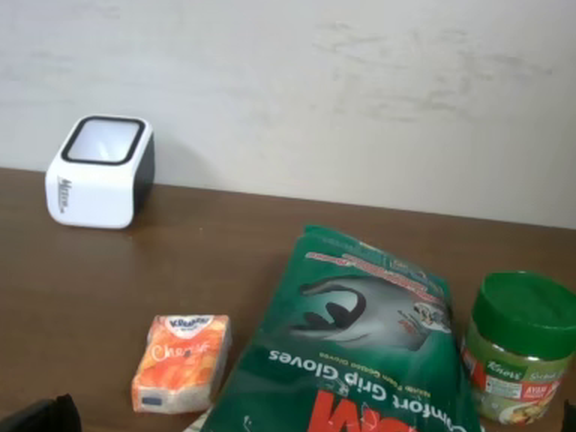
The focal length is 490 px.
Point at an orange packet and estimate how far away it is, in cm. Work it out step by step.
Pixel: (189, 338)
Edges: (140, 364), (222, 364)
Span in pixels = 222 - 140 = 82 px
True span ≈ 5.4 cm
Depth = focal length * true span / span in pixels = 490 * 5.4 / 82 = 32.3 cm
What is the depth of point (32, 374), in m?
0.329
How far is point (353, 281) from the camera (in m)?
0.348
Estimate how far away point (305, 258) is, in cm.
36.1
